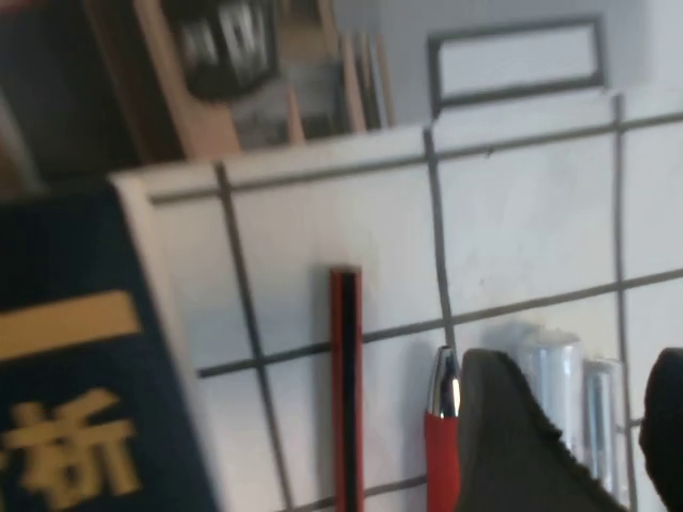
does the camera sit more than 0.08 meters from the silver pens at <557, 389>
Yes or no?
Yes

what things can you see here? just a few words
a dark book, pencil, pens, gripper fingers

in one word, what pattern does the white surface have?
grid

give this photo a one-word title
stationery

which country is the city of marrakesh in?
marrakesh is in morocco.

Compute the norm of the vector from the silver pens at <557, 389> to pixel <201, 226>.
0.093 meters

